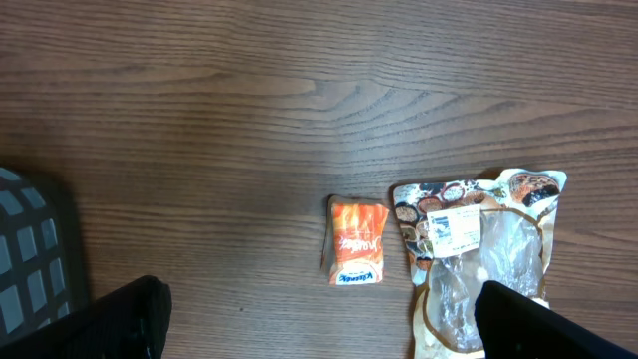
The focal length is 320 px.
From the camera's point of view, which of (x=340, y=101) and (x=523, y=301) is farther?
(x=340, y=101)

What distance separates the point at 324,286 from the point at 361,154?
13.3 centimetres

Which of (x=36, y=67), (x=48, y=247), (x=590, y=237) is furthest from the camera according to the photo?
(x=590, y=237)

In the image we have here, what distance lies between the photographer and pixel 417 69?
29.2cm

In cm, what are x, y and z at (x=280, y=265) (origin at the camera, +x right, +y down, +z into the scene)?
(-3.8, 8.1, 30.9)

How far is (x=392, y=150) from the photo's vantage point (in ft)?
0.99

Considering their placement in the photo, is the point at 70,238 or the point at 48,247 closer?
the point at 48,247

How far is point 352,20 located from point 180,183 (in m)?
0.21

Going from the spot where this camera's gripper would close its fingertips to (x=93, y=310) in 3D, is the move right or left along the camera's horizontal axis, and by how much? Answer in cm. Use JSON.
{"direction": "left", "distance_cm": 4.8}

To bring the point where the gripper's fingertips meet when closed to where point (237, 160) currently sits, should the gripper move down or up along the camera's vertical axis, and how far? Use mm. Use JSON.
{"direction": "up", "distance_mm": 52}

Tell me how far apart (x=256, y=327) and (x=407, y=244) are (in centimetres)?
16.7

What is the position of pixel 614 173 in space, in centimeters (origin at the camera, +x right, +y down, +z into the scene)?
(29.4, -0.8, 31.9)

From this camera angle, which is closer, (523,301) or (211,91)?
(523,301)

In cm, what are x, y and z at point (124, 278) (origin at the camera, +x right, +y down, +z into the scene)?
(-18.4, 9.2, 30.1)

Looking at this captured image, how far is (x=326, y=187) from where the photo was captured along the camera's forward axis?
11.88 inches

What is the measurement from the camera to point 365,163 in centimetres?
30.1

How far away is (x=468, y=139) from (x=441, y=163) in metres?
0.03

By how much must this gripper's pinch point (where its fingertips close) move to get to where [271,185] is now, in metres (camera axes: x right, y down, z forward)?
(-0.044, -0.029, 0.203)

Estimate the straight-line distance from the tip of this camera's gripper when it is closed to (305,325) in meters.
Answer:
0.25

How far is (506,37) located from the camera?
294mm

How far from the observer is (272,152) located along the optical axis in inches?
11.56

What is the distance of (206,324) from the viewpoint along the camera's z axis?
1.026 feet

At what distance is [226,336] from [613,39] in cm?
46.5

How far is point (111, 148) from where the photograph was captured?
0.931 ft

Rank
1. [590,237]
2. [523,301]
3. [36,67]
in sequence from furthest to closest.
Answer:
1. [590,237]
2. [36,67]
3. [523,301]

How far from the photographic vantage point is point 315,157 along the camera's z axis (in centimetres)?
29.7

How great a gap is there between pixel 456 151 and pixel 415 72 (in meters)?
0.08
